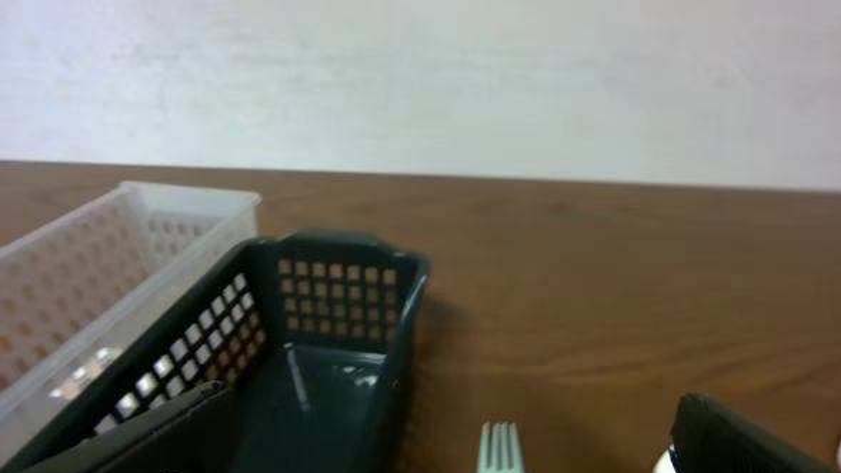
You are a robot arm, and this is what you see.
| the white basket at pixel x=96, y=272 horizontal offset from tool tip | Left by 0.267 m |
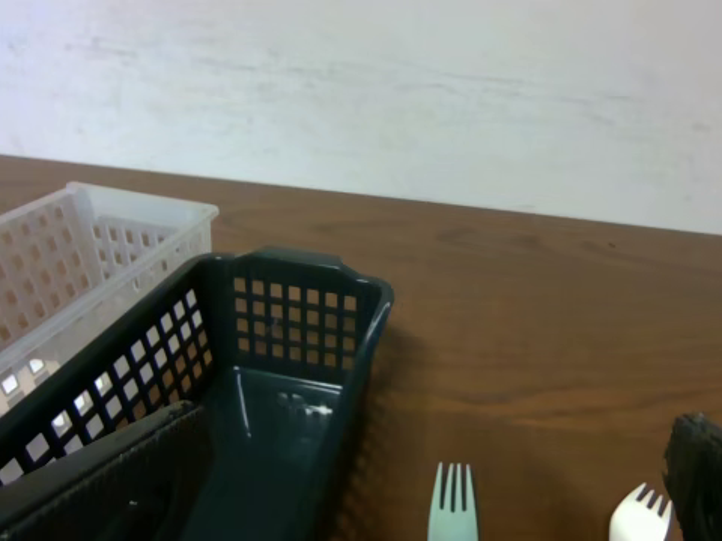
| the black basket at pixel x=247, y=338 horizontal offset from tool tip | Left by 0.128 m |
